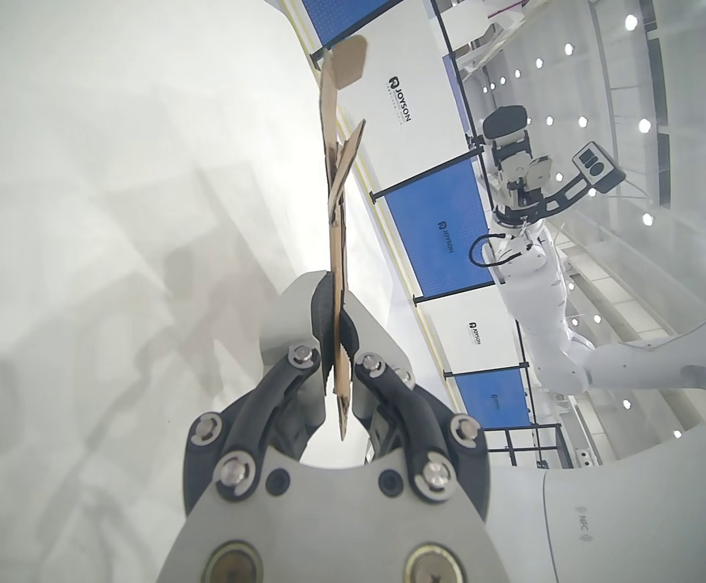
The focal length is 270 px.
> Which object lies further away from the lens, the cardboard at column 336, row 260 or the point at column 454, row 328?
the point at column 454, row 328
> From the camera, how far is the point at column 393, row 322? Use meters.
2.606 m
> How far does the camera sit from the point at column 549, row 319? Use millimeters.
498 mm
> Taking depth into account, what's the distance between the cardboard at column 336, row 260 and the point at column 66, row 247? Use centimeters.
13.2 cm
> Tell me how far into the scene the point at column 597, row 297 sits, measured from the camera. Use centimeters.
490.9 cm
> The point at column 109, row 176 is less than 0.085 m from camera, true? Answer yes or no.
no
